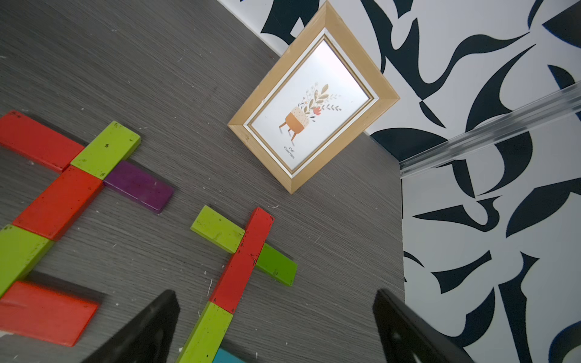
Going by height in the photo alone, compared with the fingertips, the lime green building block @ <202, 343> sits lower.
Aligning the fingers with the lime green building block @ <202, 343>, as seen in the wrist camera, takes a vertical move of 135 millimetres down.
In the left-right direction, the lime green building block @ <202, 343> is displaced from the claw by 77 millimetres to the left.
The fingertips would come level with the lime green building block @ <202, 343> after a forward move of 51 millimetres.
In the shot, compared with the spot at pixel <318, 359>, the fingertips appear higher.
